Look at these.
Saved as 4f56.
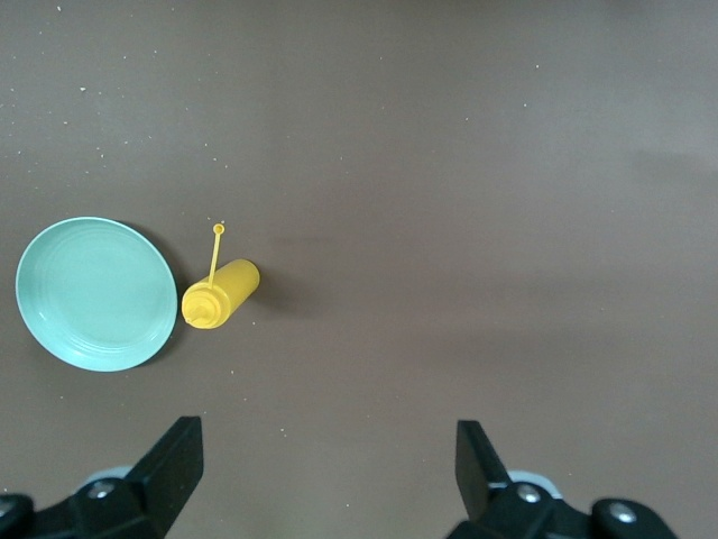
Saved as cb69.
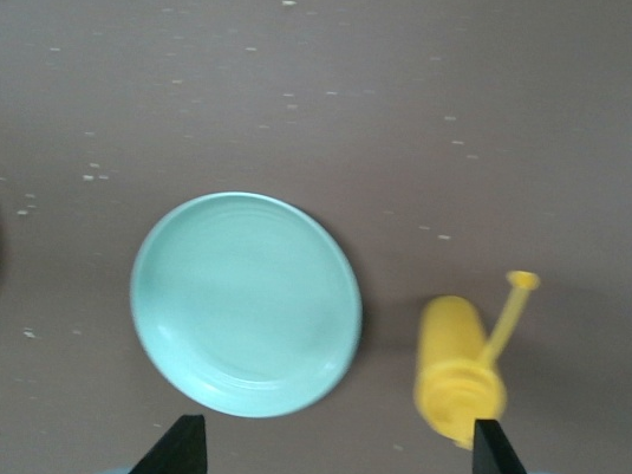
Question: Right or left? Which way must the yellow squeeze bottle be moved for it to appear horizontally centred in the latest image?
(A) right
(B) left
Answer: B

